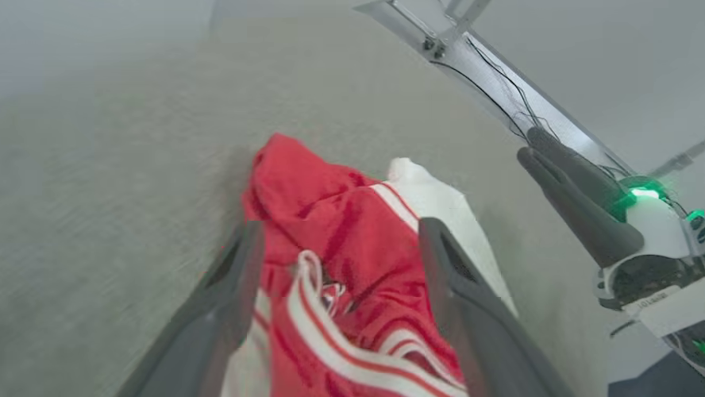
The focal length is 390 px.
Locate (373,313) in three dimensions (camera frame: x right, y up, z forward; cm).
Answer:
(1.2, -6.6, 23.1)

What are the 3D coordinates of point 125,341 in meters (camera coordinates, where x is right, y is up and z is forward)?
(-0.111, -0.070, 0.193)

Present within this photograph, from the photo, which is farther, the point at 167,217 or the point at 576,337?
the point at 576,337

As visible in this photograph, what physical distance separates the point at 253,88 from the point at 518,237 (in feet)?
0.947

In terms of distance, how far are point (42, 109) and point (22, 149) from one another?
0.119 ft

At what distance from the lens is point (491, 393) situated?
6.4 centimetres

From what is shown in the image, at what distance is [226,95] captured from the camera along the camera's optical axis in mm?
320

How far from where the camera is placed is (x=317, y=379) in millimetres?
188

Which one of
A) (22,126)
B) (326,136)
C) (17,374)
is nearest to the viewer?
(17,374)

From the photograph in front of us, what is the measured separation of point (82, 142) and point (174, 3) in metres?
0.219

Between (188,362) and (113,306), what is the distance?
166mm

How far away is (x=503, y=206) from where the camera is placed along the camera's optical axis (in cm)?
40.4

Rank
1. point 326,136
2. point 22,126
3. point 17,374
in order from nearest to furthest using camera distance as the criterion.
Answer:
point 17,374 < point 22,126 < point 326,136

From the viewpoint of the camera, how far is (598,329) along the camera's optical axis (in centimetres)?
37.9

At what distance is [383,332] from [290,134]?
0.584 feet

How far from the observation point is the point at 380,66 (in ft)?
1.489

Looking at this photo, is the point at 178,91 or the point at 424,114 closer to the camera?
the point at 178,91

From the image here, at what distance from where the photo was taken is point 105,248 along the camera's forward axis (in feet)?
0.697

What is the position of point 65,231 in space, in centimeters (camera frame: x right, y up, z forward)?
(-15.6, -1.8, 20.9)

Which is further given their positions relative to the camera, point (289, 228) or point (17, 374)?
point (289, 228)

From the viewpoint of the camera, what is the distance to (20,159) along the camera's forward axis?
0.220 metres

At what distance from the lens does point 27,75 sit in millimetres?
318

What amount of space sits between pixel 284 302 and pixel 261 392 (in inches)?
1.76
